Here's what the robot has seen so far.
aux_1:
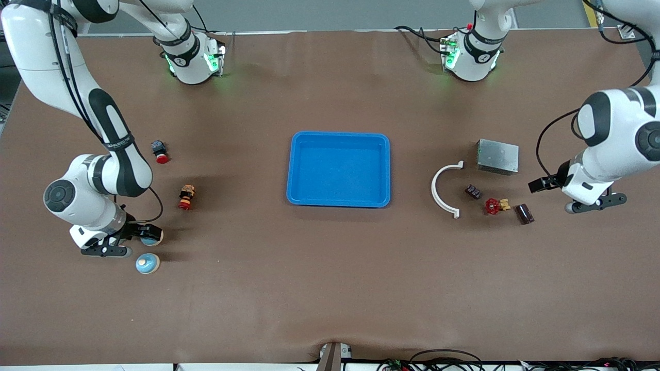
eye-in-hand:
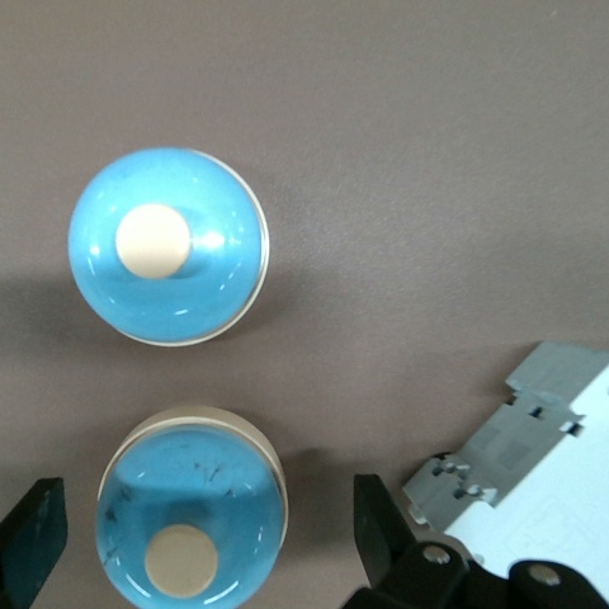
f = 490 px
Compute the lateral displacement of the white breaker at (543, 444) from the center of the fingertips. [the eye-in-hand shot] Right 9.8 cm.
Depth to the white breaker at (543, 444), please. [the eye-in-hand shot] Approx. 14.0 cm.
